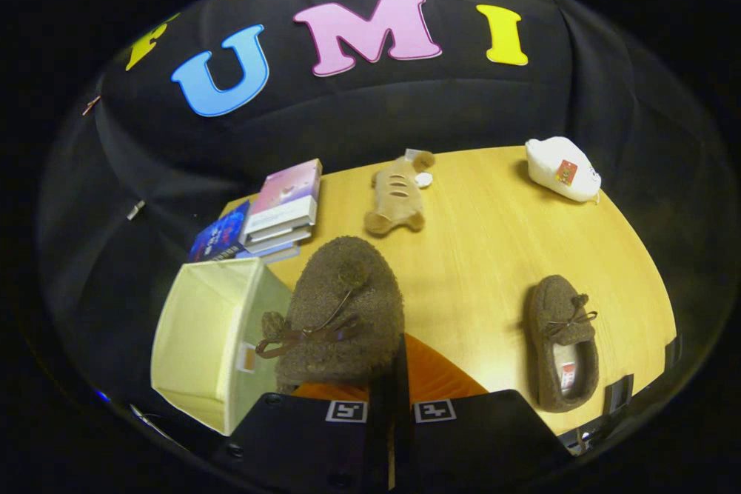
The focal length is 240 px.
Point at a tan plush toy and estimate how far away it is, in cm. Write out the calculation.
Location: (396, 195)
Endpoints: (374, 189), (420, 197)
Apparent span = √((420 - 374)² + (197 - 189)²) = 47 px
Physical span ≈ 9.8 cm
Distance = focal length × physical span / apparent span = 240 × 9.8 / 47 = 50.0 cm
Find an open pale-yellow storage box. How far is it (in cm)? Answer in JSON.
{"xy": [203, 336], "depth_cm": 29.9}
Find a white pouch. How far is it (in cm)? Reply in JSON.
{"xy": [563, 169], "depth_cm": 37.1}
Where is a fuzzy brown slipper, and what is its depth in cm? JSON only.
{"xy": [345, 310], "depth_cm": 12.5}
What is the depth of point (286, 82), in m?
0.48
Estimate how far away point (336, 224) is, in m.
0.54
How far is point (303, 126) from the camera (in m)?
0.60
